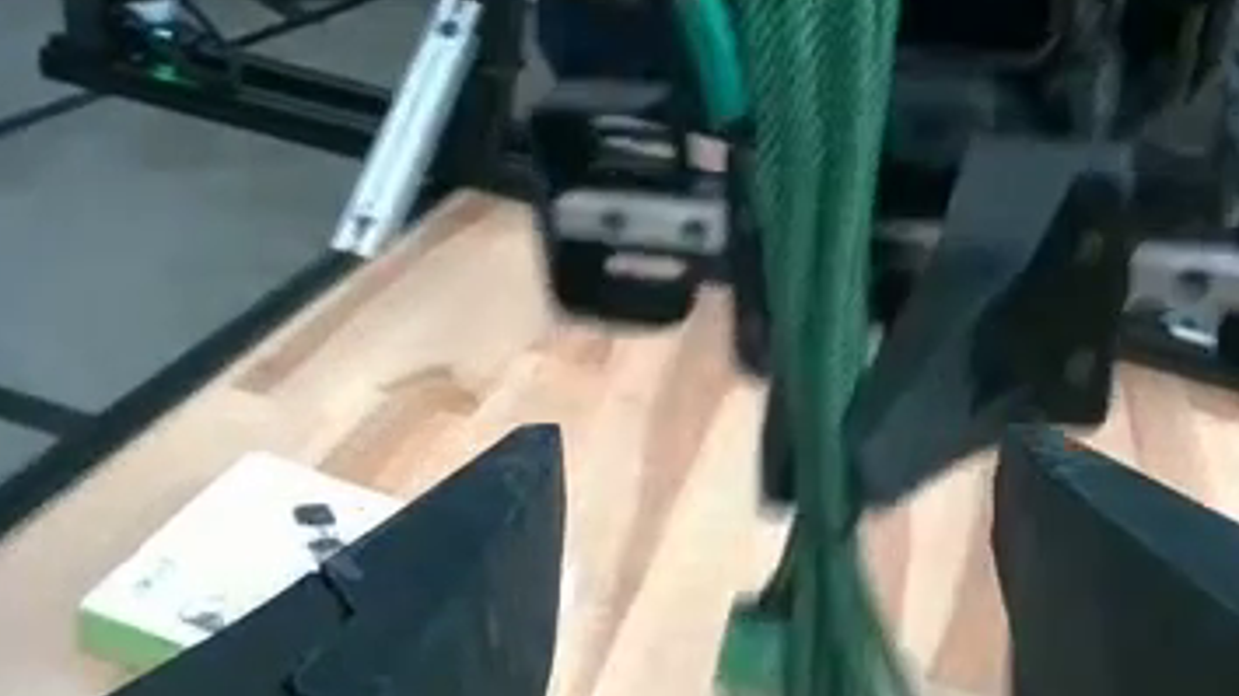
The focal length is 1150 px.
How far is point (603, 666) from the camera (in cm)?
34.8
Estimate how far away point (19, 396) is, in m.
1.743
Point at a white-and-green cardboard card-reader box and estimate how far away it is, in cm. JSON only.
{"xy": [274, 519], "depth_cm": 35.5}
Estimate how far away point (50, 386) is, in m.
1.781
